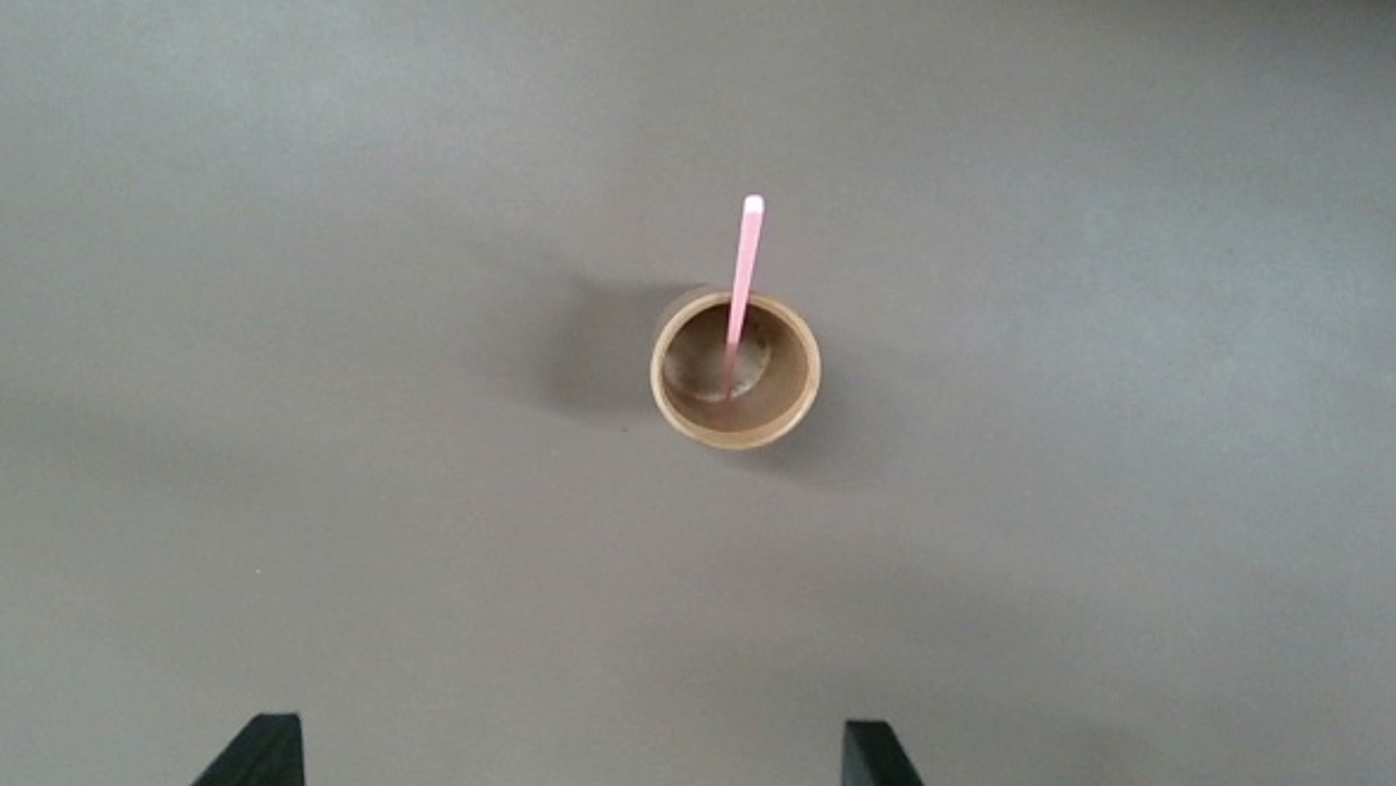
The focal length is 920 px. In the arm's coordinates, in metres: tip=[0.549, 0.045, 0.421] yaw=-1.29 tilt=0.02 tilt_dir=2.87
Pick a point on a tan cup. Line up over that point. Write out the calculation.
Tan cup: at (708, 416)
Where the gripper would land: (624, 414)
Gap right in the picture ≈ 0.048 m
Gap up in the picture ≈ 0.008 m
Picture right, in the arm's axes = (cos(yaw), sin(yaw)) = (cos(-1.29), sin(-1.29)) = (0.277, -0.961)
Picture up, in the arm's axes = (-sin(yaw), cos(yaw)) = (0.961, 0.277)
Move = gap right × picture right + gap up × picture up = 0.048 × (0.277, -0.961) + 0.008 × (0.961, 0.277) = (0.021, -0.044) m
Goal = tip + move = (0.549, 0.045) + (0.021, -0.044) = (0.570, 0.001) m
Distance to move = √(0.021² + (-0.044)²) = 0.049 m
Lined up before the move (within 0.02 m)? 0.049 ≥ 0.02, so no
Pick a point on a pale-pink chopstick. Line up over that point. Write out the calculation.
Pale-pink chopstick: at (749, 262)
Where the gripper would land: (624, 414)
Gap right in the picture ≈ 0.058 m
Gap up in the picture ≈ 0.090 m
Picture right, in the arm's axes = (cos(yaw), sin(yaw)) = (cos(-1.29), sin(-1.29)) = (0.277, -0.961)
Picture up, in the arm's axes = (-sin(yaw), cos(yaw)) = (0.961, 0.277)
Move = gap right × picture right + gap up × picture up = 0.058 × (0.277, -0.961) + 0.090 × (0.961, 0.277) = (0.103, -0.031) m
Goal = tip + move = (0.549, 0.045) + (0.103, -0.031) = (0.652, 0.014) m
Distance to move = √(0.103² + (-0.031)²) = 0.108 m
Lined up before the move (within 0.02 m)? 0.108 ≥ 0.02, so no
